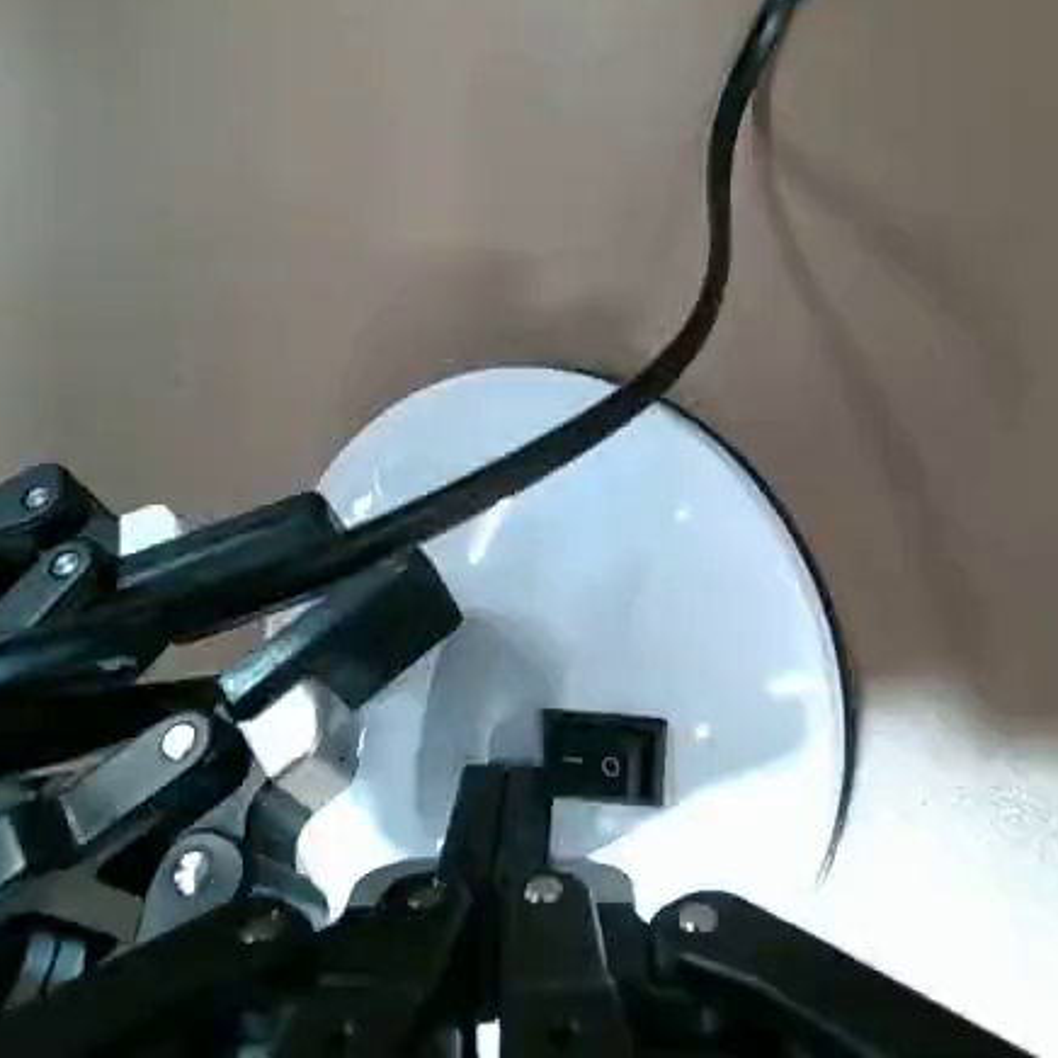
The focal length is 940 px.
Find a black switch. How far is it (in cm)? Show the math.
Location: (598, 755)
Edge pixels: (600, 799), (607, 714)
Apparent size = √((607 − 600)² + (799 − 714)²) = 85 px
Actual size ≈ 1.6 cm
Depth = focal length × actual size ÷ apparent size = 940 × 1.6 ÷ 85 = 17.7 cm
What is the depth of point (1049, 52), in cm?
15.5
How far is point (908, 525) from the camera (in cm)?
16.2
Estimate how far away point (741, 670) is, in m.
0.170
